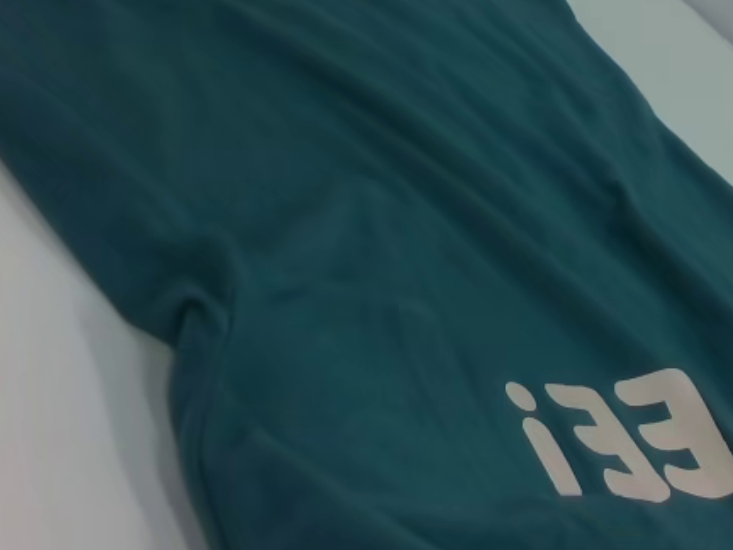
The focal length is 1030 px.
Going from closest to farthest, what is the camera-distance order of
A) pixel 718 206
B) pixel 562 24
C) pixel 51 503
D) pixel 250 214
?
pixel 51 503 < pixel 250 214 < pixel 718 206 < pixel 562 24

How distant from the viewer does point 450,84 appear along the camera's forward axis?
0.561 meters

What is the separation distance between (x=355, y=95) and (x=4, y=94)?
0.176 m

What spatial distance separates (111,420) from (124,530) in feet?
0.113

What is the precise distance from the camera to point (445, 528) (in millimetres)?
283

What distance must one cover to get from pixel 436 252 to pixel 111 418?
0.574ft

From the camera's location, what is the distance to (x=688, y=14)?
103.3 cm

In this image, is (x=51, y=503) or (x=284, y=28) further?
(x=284, y=28)

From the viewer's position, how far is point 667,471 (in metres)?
0.374

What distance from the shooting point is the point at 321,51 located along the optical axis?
0.496 m

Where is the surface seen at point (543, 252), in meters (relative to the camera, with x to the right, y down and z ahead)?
(0.076, -0.010, 0.443)

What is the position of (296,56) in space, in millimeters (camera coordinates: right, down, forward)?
(-33, -102, 484)

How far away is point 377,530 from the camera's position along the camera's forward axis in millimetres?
237

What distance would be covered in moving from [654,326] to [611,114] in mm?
233

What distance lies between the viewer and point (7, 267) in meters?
0.296

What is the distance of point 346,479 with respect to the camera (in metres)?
0.285

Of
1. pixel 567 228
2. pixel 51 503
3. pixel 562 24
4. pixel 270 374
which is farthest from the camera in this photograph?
pixel 562 24

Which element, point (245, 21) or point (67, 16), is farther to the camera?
point (245, 21)

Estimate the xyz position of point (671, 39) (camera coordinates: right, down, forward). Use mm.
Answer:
(270, -208, 914)

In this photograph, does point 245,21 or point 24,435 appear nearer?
point 24,435

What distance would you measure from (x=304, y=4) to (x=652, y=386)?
26.6 centimetres

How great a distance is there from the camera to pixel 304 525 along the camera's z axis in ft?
0.769

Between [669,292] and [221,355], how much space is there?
26.9 cm
